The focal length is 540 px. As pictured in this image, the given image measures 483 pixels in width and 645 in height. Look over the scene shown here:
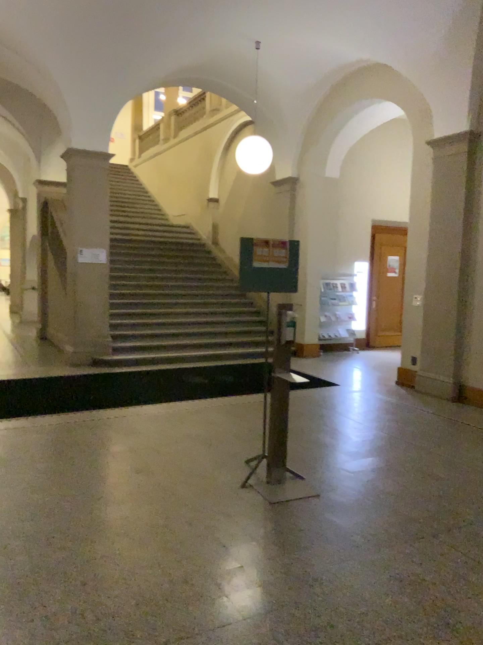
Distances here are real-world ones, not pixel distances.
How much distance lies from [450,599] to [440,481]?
1.55 meters

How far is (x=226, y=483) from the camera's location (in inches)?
155

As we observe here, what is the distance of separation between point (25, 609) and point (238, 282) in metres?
2.46

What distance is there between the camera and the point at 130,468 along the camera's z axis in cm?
416

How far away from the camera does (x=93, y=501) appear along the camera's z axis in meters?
3.56

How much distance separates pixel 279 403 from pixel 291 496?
2.11 feet

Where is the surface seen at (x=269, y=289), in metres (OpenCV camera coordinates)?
(0.22, -0.19, 4.06)

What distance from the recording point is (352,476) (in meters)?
4.11

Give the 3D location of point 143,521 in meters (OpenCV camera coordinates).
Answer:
(-0.60, 1.27, 3.30)

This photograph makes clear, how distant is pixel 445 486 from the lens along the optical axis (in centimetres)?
398

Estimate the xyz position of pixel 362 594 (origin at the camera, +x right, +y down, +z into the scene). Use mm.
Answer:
(598, 1369, 2637)

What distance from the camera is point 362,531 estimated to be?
3.26 meters

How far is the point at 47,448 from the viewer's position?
455cm

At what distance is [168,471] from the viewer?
13.6 feet

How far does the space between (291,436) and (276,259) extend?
1.80 meters

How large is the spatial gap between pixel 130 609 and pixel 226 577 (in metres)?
0.52

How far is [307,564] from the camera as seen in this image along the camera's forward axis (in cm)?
289
